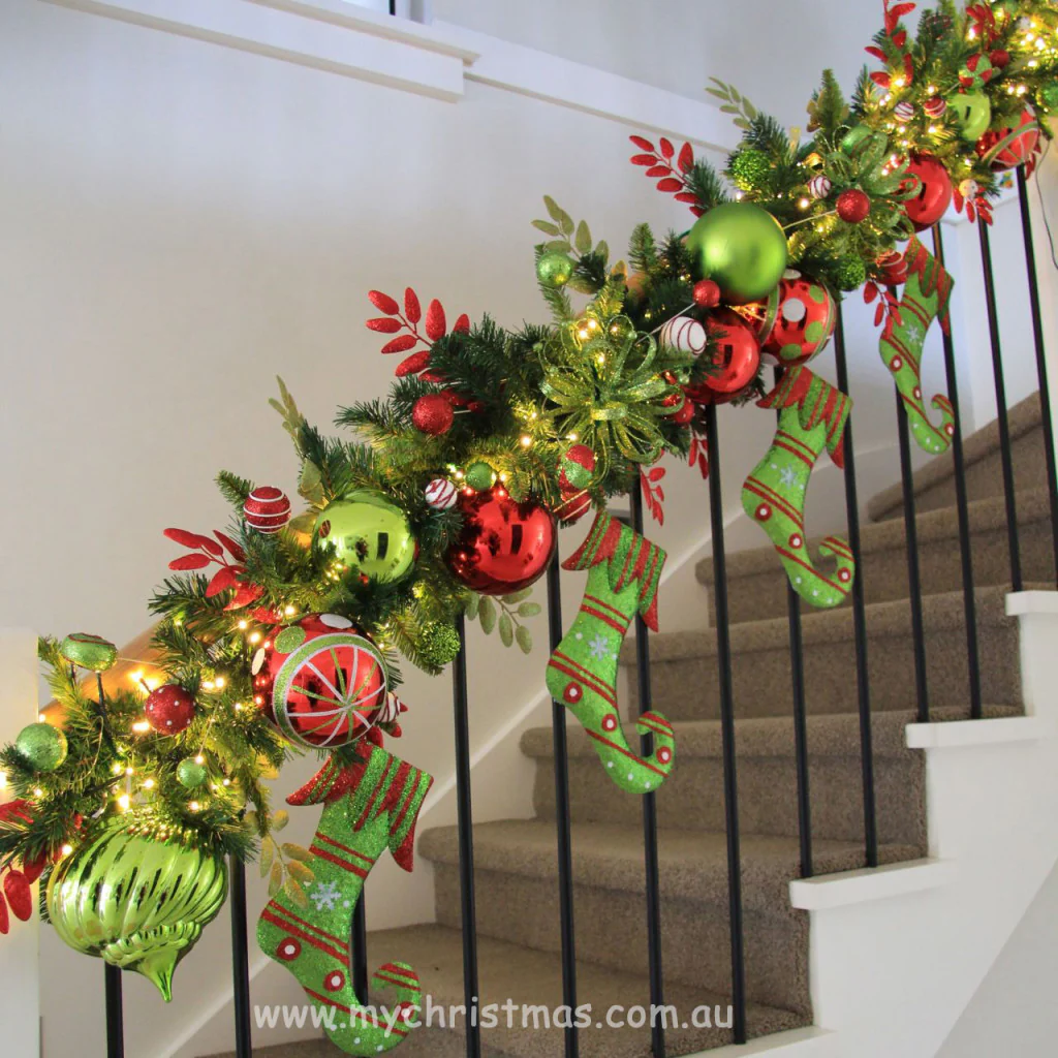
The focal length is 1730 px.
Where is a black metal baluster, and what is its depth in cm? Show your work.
Position in the image: (727, 727)
Edges: (711, 404), (743, 1039)
Apparent size = sqrt((743 - 711)**2 + (1039 - 404)**2) = 636 px
True size ~ 82.5 cm
Distance = focal length * true size / apparent size = 1730 * 82.5 / 636 = 224.4 cm
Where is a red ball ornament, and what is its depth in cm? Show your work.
Position in the image: (320, 681)
Edges: (269, 638), (375, 725)
Apparent size = sqrt((375 - 269)**2 + (725 - 638)**2) = 137 px
True size ~ 13.4 cm
Distance = focal length * true size / apparent size = 1730 * 13.4 / 137 = 169.2 cm
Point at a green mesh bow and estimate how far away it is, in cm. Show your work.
Position in the image: (608, 389)
Edges: (578, 319), (643, 463)
Apparent size = sqrt((643 - 578)**2 + (463 - 319)**2) = 158 px
True size ~ 17.1 cm
Distance = focal length * true size / apparent size = 1730 * 17.1 / 158 = 187.2 cm
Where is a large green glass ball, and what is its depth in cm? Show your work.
Position in the image: (367, 535)
Edges: (321, 511), (413, 560)
Apparent size = sqrt((413 - 321)**2 + (560 - 511)**2) = 104 px
True size ~ 10.5 cm
Distance = focal length * true size / apparent size = 1730 * 10.5 / 104 = 174.7 cm
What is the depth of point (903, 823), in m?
2.475
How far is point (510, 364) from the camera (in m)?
1.918
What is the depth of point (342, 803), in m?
1.820
